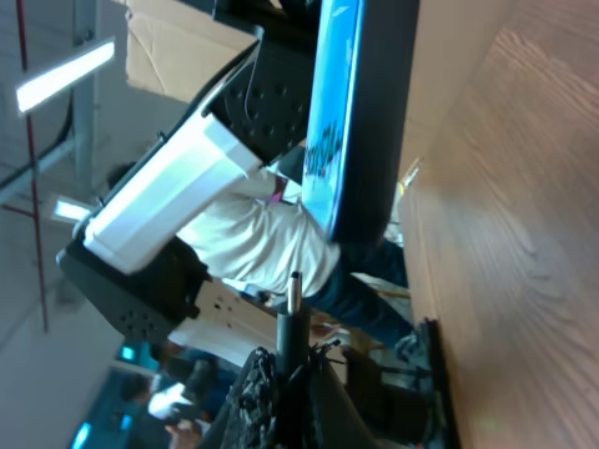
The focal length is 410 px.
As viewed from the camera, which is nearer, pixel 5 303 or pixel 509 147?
pixel 509 147

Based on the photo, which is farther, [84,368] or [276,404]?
[84,368]

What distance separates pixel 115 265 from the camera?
0.355 m

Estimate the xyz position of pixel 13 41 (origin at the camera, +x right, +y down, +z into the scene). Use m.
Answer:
(-2.389, -1.526, 3.346)

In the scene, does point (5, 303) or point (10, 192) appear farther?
point (5, 303)

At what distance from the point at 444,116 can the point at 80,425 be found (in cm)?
525.7

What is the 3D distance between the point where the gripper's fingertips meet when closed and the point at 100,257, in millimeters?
311

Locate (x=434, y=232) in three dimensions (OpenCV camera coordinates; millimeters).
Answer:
(244, 15, 726)

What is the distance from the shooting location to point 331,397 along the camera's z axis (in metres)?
0.069

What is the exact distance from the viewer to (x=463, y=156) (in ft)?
2.363

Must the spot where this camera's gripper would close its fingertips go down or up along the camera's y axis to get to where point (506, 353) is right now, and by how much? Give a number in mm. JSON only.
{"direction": "down", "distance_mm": 109}

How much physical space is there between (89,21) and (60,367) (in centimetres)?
385.7

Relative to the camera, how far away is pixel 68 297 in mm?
5149

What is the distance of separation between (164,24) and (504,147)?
72.5 cm

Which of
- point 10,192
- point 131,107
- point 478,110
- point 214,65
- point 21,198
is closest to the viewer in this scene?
point 478,110

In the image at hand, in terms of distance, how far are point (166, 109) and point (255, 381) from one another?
4778mm

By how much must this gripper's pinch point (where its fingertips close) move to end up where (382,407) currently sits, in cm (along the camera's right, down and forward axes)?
(10.1, 18.8, 39.5)

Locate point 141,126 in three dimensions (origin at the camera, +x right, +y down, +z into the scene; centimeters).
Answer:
(-179.6, -111.7, 460.1)

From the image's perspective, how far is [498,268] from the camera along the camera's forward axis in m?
0.512

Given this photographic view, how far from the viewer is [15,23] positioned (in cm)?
330.2

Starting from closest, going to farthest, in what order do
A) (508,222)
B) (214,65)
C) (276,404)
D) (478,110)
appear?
(276,404), (508,222), (478,110), (214,65)

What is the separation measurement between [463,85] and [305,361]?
88.2 cm

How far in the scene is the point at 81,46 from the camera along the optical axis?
3.626 meters

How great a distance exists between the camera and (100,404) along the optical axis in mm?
4805

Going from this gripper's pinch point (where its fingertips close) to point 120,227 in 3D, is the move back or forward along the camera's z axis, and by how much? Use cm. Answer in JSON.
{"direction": "forward", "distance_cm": 23.9}

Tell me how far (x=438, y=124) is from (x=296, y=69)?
0.739 metres

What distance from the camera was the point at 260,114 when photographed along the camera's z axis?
0.248 metres
